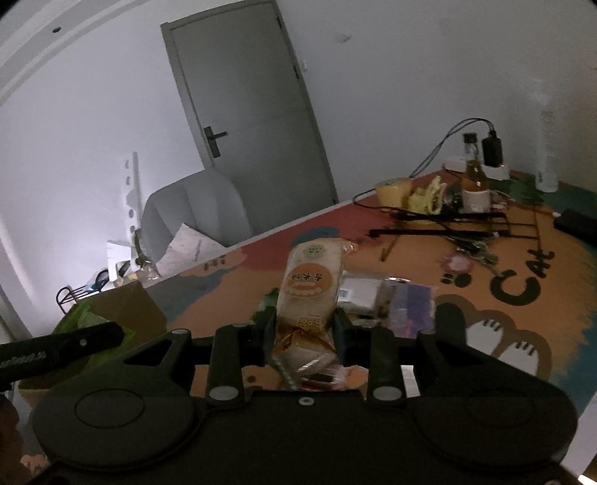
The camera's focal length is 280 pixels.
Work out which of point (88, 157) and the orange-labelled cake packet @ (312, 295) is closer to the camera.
Point (88, 157) and the orange-labelled cake packet @ (312, 295) differ in depth, and the closer of them is the orange-labelled cake packet @ (312, 295).
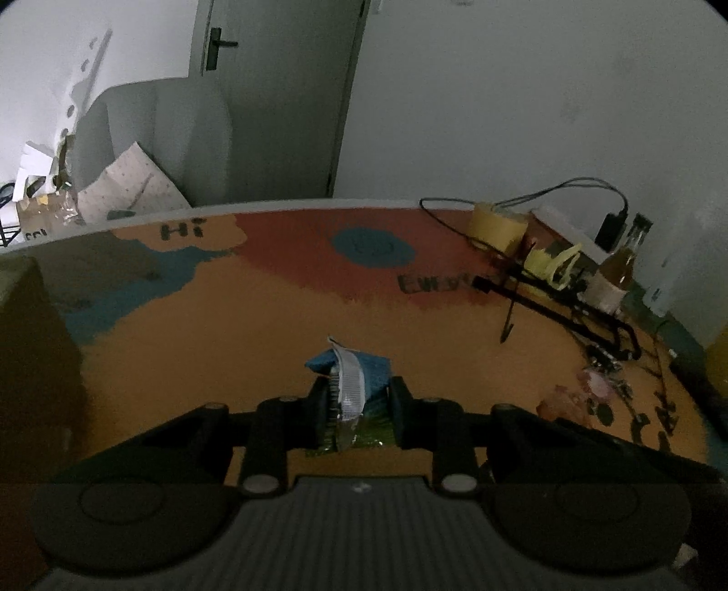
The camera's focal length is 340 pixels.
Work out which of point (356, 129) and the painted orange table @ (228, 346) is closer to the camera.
Point (356, 129) and the painted orange table @ (228, 346) differ in depth, and the closer of them is the painted orange table @ (228, 346).
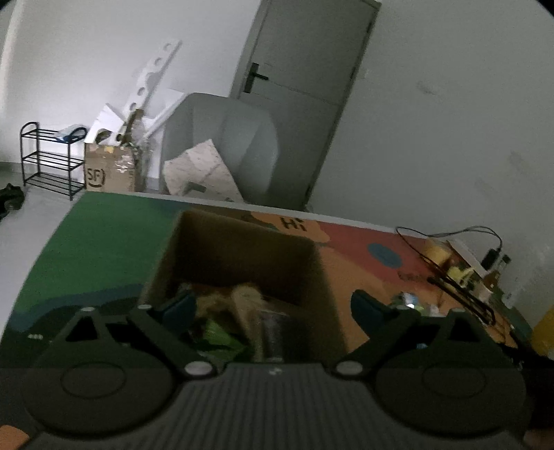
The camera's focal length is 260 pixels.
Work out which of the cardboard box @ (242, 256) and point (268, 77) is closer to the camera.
The cardboard box @ (242, 256) and point (268, 77) differ in depth, and the closer of them is the cardboard box @ (242, 256).
